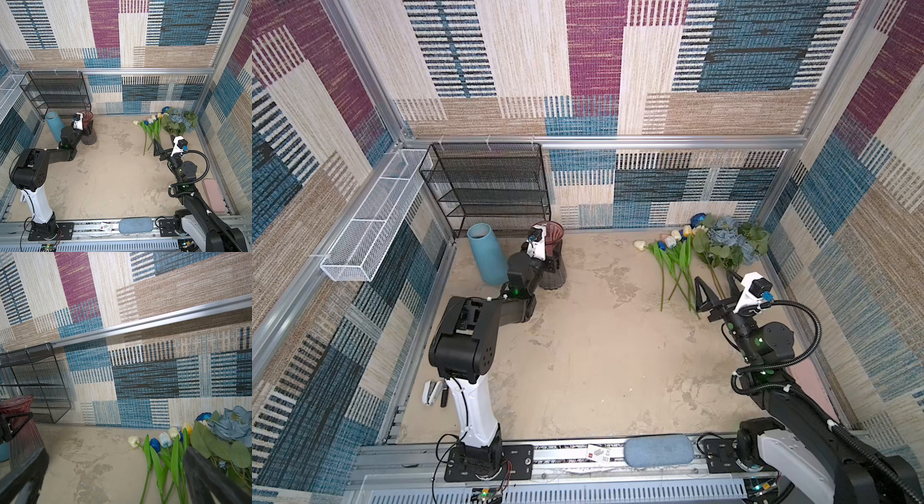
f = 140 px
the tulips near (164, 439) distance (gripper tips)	0.388 m.
